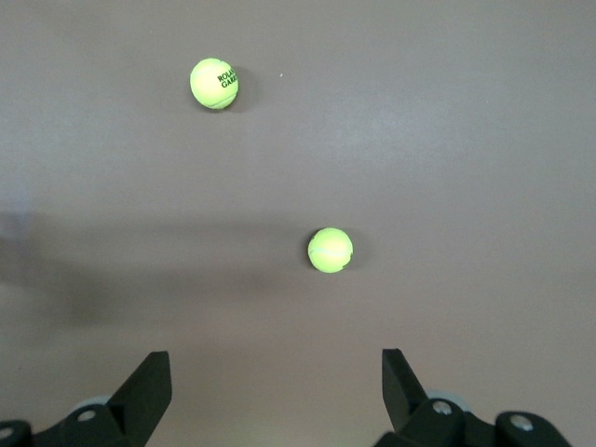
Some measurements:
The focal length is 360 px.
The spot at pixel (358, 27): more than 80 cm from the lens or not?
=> no
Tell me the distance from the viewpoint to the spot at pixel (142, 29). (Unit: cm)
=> The depth is 54.8 cm.
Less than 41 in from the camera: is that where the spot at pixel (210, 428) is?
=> yes
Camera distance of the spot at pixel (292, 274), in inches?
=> Somewhere near 23.5 in.
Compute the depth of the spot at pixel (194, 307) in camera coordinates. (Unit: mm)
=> Approximately 612 mm.
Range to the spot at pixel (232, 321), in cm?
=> The depth is 61.3 cm.
